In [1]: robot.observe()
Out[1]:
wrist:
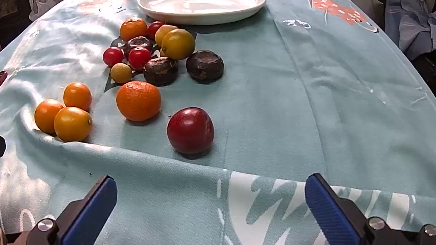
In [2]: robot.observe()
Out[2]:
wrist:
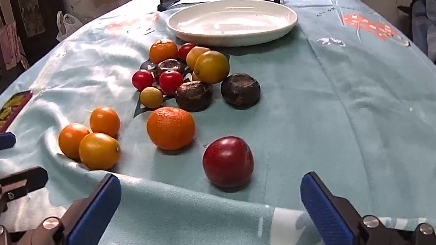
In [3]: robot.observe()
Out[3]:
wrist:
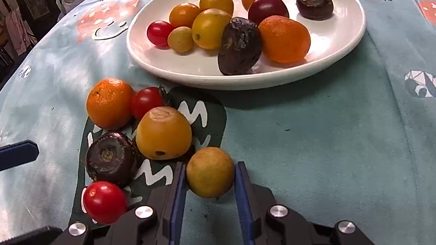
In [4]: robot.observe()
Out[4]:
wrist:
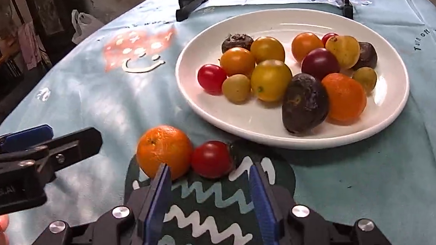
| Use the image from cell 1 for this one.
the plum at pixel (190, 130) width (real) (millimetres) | 38 |
